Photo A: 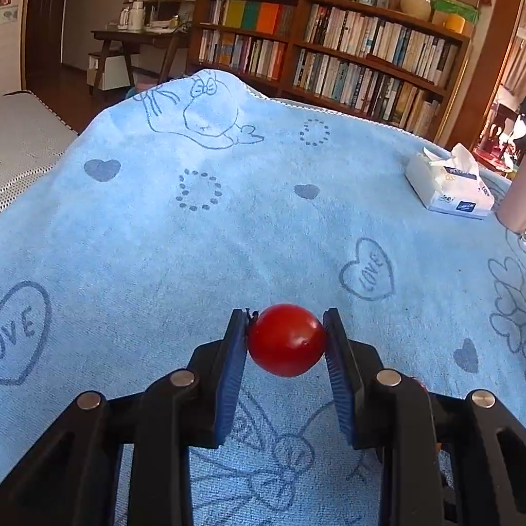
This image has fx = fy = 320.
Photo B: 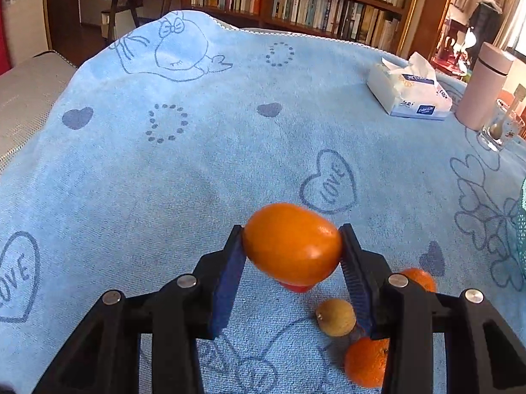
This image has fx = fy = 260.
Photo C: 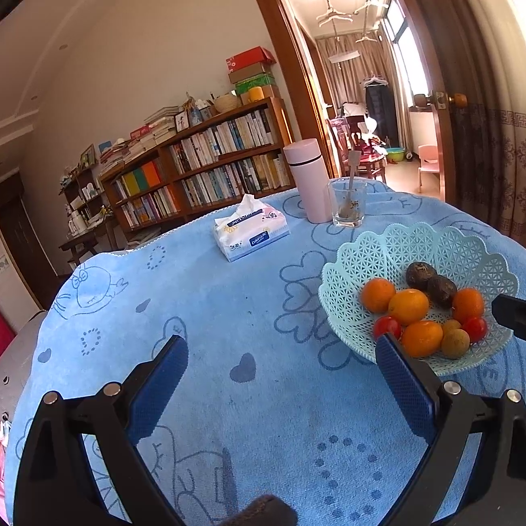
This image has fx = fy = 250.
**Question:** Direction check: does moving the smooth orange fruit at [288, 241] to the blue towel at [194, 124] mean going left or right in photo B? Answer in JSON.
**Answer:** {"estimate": "left"}

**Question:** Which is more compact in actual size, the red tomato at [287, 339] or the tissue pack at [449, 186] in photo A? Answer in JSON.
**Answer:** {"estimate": "red tomato"}

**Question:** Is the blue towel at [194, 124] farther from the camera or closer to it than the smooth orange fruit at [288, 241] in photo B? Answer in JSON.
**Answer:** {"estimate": "farther"}

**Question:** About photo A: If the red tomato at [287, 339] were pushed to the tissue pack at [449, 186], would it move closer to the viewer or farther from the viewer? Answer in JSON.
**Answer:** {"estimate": "farther"}

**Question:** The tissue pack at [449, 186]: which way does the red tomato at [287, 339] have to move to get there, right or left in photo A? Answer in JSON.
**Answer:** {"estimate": "right"}

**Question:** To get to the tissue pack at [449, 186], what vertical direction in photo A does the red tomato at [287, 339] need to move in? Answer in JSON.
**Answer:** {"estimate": "up"}

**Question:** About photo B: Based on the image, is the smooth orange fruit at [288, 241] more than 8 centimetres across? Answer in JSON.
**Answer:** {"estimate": false}

